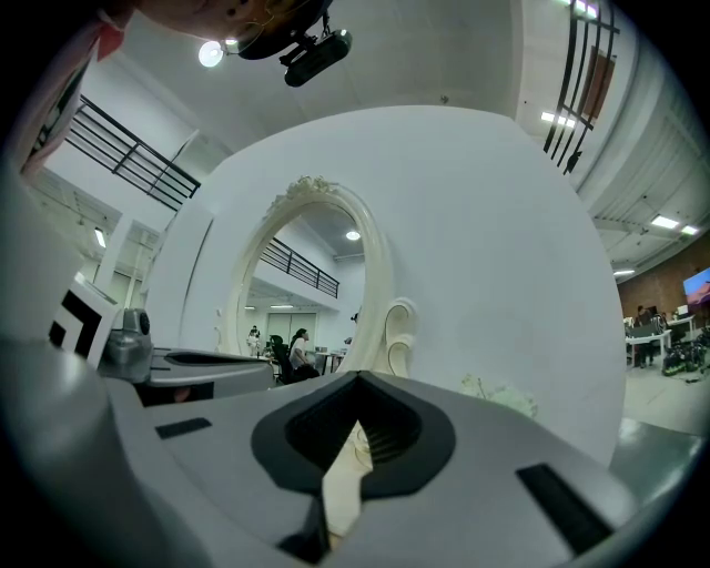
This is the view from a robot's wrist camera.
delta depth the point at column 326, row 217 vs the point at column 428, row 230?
0.117 m

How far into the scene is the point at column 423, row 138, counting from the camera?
0.466 m

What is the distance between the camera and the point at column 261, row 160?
0.935 m

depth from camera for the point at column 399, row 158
0.456 m

